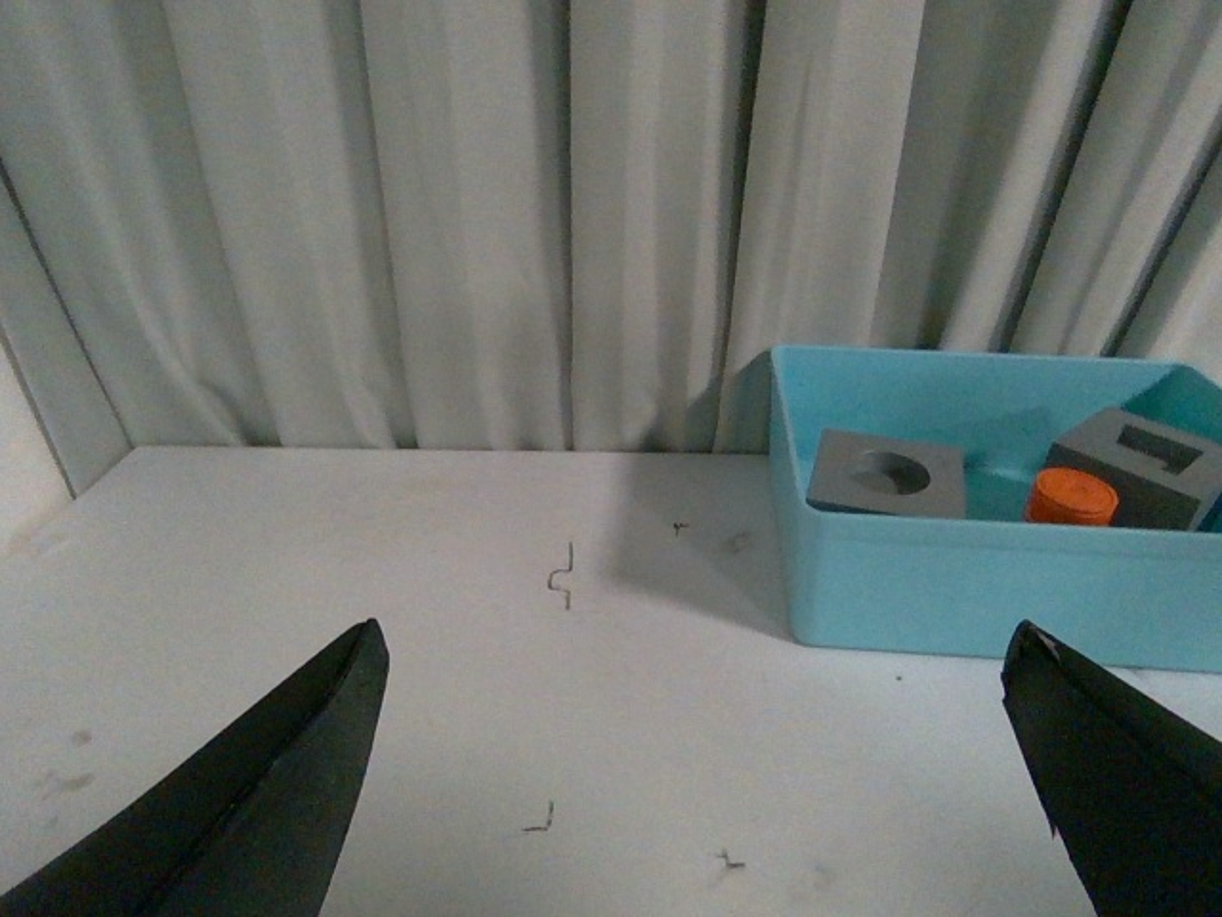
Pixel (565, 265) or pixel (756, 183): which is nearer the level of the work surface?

Pixel (565, 265).

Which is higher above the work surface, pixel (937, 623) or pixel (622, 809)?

Pixel (937, 623).

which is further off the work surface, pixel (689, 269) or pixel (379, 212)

Pixel (379, 212).

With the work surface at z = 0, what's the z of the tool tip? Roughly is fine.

265 mm.

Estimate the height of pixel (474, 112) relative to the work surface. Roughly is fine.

272 mm.

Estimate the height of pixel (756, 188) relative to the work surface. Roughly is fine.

225 mm.

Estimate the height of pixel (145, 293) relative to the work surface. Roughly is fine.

149 mm.

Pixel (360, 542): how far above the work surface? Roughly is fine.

0 mm.

